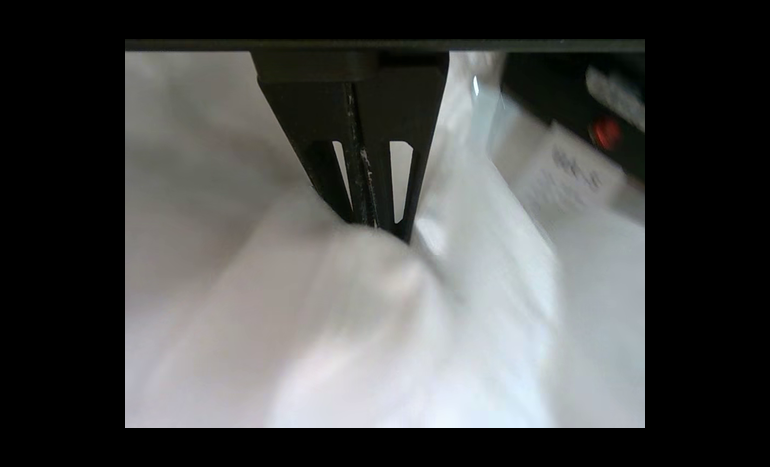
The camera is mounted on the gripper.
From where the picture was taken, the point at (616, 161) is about 37.8 cm away.
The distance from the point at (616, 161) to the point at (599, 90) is 7.9 cm.
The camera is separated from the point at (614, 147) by 37.6 cm.
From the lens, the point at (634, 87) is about 36.7 cm away.
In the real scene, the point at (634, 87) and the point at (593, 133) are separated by 6.6 cm, point to point.
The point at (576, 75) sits 36.2 cm from the camera.
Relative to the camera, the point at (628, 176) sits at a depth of 38.3 cm.
